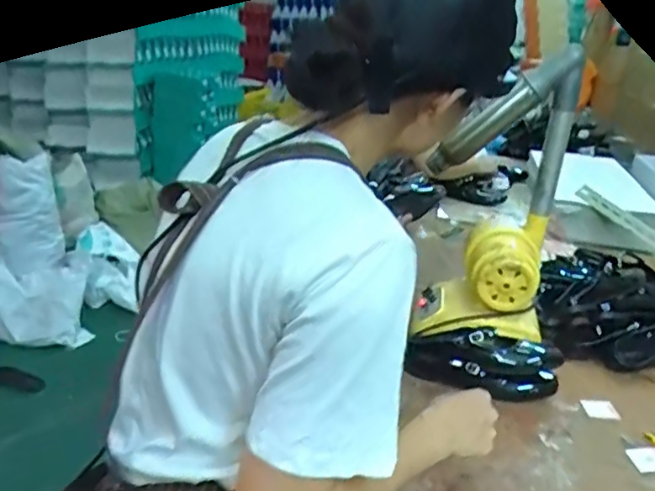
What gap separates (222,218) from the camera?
498mm

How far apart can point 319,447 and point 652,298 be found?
35.98 inches

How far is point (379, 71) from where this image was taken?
0.52 meters

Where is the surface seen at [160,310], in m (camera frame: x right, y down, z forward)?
(-0.152, 0.059, 0.512)

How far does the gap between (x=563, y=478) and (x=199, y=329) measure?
53.4 cm

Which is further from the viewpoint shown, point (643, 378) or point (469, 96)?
point (643, 378)

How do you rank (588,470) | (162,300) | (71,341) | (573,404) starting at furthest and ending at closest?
(71,341) → (573,404) → (588,470) → (162,300)

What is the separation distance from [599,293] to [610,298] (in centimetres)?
3.5

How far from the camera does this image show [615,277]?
104.0cm

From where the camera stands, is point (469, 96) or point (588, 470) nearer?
point (469, 96)

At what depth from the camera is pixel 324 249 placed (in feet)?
1.44

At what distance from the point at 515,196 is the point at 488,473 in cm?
116.1

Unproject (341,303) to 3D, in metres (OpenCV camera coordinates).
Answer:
(0.011, 0.045, 0.435)

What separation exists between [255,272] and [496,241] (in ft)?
1.99

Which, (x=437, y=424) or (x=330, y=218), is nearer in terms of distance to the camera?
(x=330, y=218)

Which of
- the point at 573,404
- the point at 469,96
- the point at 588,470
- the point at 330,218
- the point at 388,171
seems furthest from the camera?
the point at 388,171

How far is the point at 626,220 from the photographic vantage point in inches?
53.79

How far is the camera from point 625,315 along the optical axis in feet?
3.40

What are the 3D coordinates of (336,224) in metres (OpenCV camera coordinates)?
(0.007, -0.017, 0.441)

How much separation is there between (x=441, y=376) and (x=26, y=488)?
4.231ft

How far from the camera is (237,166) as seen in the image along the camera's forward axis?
545 mm

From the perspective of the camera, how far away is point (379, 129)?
54.7 centimetres
